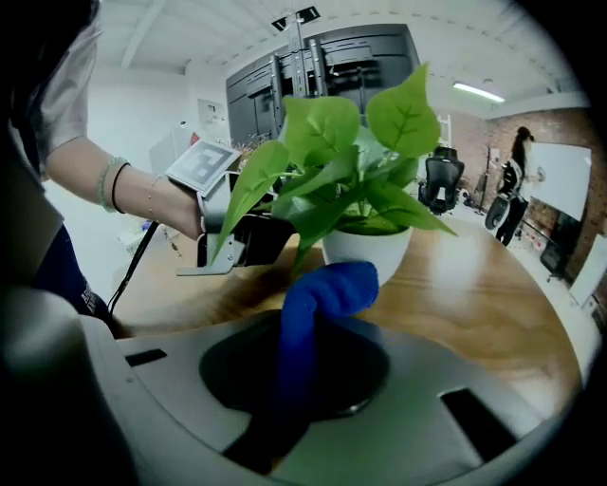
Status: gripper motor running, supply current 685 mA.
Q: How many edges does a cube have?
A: A cube has twelve edges.
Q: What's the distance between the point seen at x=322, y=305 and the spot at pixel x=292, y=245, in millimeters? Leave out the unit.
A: 193
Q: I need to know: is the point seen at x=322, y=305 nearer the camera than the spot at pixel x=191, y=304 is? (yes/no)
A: yes
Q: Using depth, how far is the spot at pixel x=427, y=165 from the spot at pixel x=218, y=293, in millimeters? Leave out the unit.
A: 2319
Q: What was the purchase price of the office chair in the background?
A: The photo cannot show that.
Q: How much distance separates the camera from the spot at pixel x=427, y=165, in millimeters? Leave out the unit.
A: 1337
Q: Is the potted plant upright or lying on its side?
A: The potted plant is standing upright.
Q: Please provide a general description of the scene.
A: The view shows a room with a wooden table, on which a leafy green plant stands in a white pot. A person's arm holding a device with a patterned square marker reaches in from the left, and a blue gripper finger is visible in the foreground. In the background, there are a large dark screen-like panel on a stand, an office chair, a whiteboard and another person standing near a brick wall.
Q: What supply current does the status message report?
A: 685 mA.
